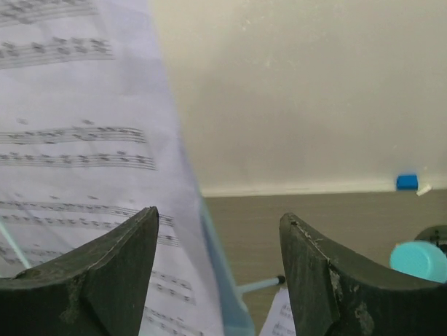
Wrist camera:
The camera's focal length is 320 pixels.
Question: How close are the fingertips to the blue microphone at pixel (424, 260), distance-wise?
Answer: about 22.7 cm

